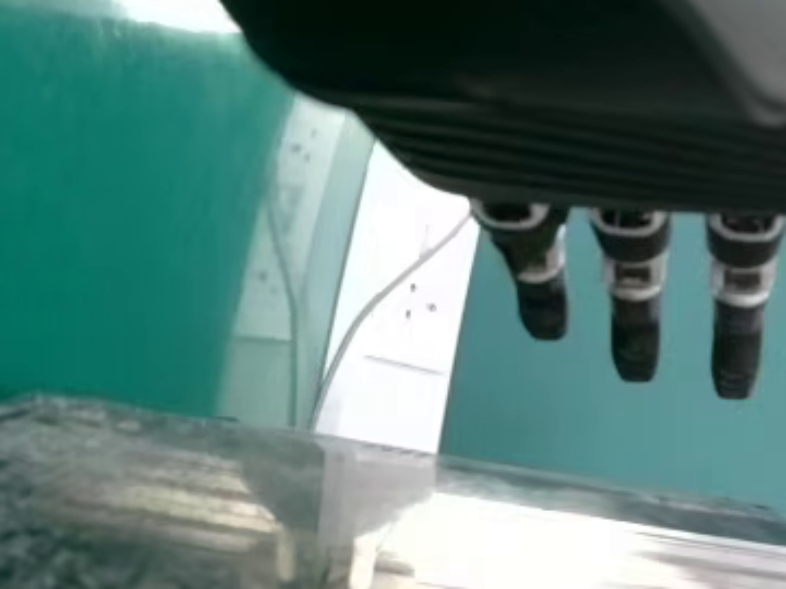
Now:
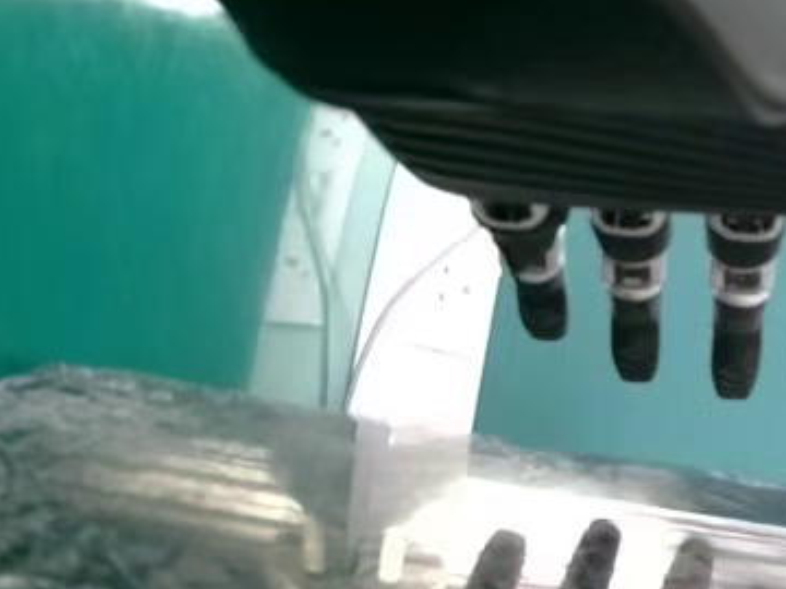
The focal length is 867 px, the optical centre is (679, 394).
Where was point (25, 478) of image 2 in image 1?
[6, 507]
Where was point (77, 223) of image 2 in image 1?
[52, 258]
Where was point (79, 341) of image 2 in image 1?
[55, 367]
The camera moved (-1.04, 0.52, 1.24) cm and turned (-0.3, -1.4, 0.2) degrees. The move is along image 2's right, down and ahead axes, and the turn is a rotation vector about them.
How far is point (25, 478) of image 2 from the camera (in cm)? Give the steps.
Match in image 1: (6, 507)
Lens distortion: too large to triangulate
Estimated depth ~ 9.0 cm
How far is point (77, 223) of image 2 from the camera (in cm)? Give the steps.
Match in image 1: (52, 258)
Lens distortion: too large to triangulate
Estimated depth ~ 15.5 cm
